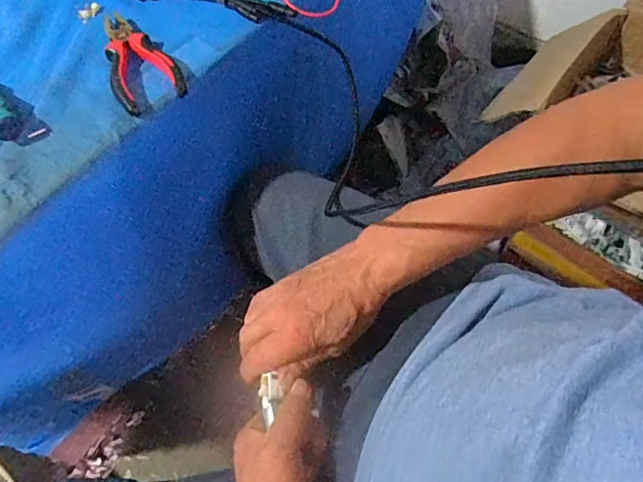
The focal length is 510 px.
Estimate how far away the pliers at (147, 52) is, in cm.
52.9
